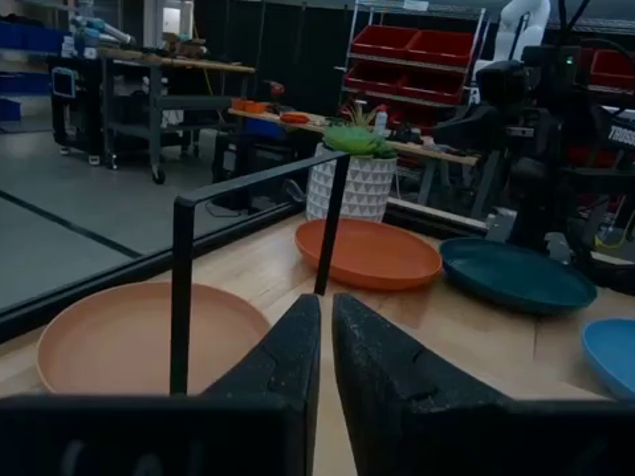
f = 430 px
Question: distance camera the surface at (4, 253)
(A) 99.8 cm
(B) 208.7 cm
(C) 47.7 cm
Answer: (B)

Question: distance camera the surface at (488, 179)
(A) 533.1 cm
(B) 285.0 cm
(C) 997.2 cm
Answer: (B)

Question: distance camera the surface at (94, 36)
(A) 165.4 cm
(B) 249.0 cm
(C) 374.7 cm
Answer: (C)

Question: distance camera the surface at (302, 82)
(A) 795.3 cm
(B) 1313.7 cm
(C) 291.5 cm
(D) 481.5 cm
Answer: (D)

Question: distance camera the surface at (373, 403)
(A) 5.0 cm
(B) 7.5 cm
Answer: (B)

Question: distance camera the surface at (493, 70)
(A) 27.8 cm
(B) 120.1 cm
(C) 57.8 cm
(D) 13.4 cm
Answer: (C)

